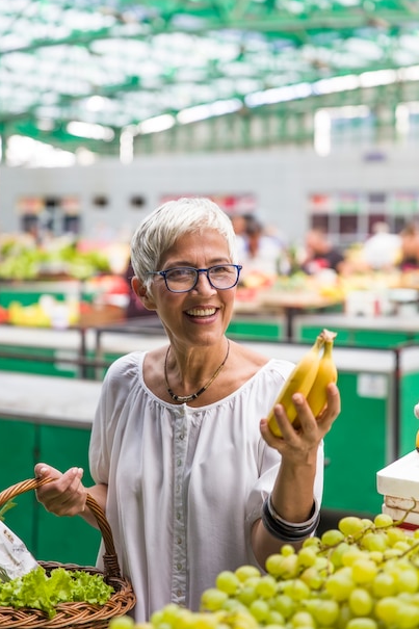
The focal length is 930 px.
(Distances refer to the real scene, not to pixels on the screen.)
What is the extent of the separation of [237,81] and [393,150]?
1194 cm

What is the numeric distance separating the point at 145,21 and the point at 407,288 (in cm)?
1130

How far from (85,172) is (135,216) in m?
2.07

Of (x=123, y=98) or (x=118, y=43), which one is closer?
(x=118, y=43)

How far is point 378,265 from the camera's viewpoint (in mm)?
10838

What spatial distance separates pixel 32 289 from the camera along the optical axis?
10629 millimetres

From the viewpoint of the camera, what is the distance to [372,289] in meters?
8.64

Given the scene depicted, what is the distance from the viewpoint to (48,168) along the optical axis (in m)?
26.3

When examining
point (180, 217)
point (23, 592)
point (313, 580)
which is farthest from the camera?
point (180, 217)

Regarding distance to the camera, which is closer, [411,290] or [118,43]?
[411,290]

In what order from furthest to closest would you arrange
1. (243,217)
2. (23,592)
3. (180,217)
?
(243,217) → (180,217) → (23,592)

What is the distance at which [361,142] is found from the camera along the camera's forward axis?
114ft

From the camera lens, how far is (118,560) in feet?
5.77

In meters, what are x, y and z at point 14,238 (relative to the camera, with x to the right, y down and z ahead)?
(-2.97, -1.15, 14.04)

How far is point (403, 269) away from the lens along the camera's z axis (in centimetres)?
1003

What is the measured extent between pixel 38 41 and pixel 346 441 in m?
17.1

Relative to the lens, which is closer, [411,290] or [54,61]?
[411,290]

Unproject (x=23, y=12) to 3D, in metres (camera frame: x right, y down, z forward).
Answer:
(-3.71, -6.01, 18.43)

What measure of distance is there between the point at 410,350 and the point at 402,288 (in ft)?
9.93

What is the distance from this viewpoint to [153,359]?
205 centimetres

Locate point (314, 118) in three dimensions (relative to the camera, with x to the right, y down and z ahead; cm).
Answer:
(411, -770, 3622)

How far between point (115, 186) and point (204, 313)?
23.4 meters

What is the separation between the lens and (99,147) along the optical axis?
1649 inches
